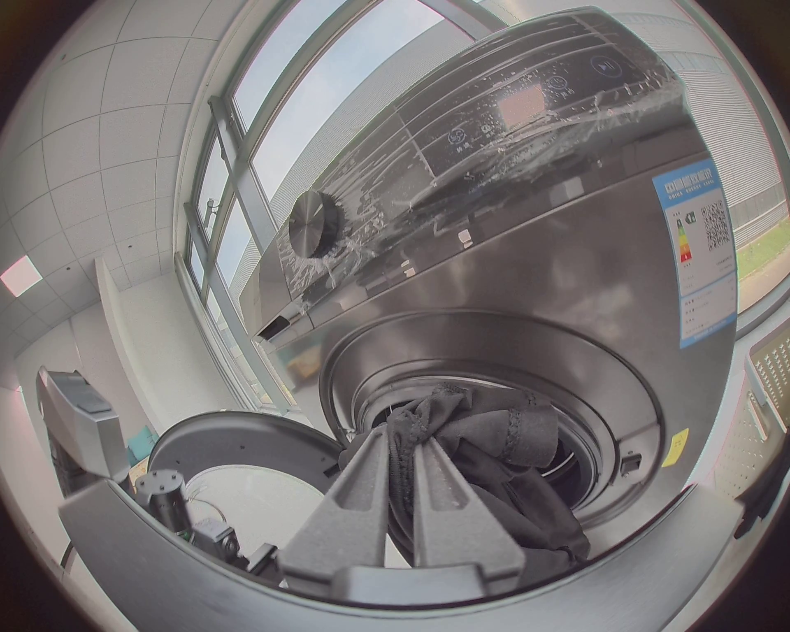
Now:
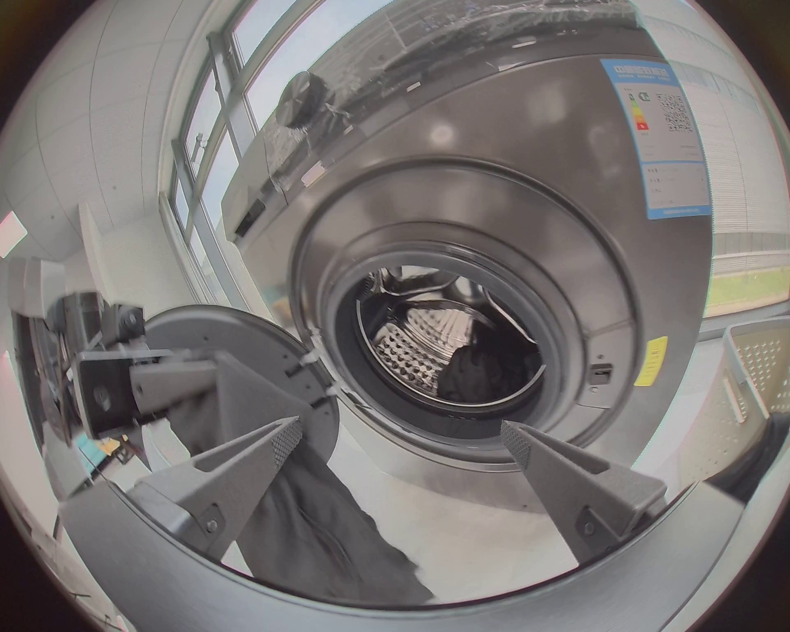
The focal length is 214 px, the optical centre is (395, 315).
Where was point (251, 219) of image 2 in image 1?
[276, 329]
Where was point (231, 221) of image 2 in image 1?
[254, 326]
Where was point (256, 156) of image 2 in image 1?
[274, 272]
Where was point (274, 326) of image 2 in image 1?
[307, 429]
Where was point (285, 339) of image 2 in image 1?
[320, 440]
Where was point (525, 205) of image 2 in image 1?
[565, 352]
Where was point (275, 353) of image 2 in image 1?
[312, 457]
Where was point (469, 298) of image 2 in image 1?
hidden
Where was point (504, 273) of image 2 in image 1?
[543, 405]
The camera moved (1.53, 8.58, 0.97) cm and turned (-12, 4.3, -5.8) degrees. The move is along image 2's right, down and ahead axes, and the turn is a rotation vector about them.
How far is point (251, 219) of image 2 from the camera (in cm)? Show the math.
Same point in image 1: (276, 329)
Lens distortion: too large to triangulate
Estimated depth ≈ 26.6 cm
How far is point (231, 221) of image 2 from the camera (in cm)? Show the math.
Same point in image 1: (254, 326)
Lens distortion: too large to triangulate
Estimated depth ≈ 29.0 cm
